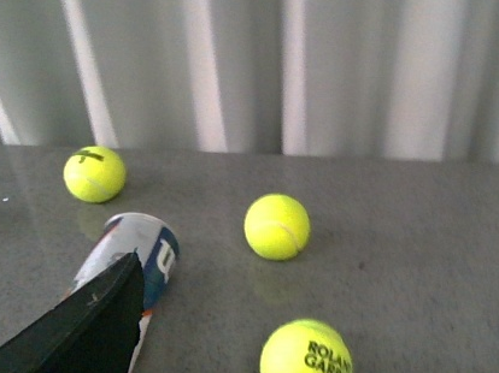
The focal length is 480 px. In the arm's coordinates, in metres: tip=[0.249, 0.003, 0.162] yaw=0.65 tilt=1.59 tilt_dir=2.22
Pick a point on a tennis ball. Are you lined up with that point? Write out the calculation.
Tennis ball: pixel (306, 369)
Where the gripper would land if it went straight down: below the image
Gap right in the image ≈ -0.010 m
Gap up in the image ≈ 0.138 m
Image right, in the arm's axes = (cos(yaw), sin(yaw)) = (cos(0.65), sin(0.65)) = (0.796, 0.605)
Image up, in the arm's axes = (-sin(yaw), cos(yaw)) = (-0.605, 0.796)
Move = gap right * image right + gap up * image up = -0.010 * (0.796, 0.605) + 0.138 * (-0.605, 0.796) = (-0.091, 0.104) m
New position = tip + move = (0.249, 0.003) + (-0.091, 0.104) = (0.158, 0.107) m
Length of the move = sqrt((-0.091)^2 + 0.104^2) = 0.138 m
Lined up (within 0.02 m)? 0.138 >= 0.02, so no
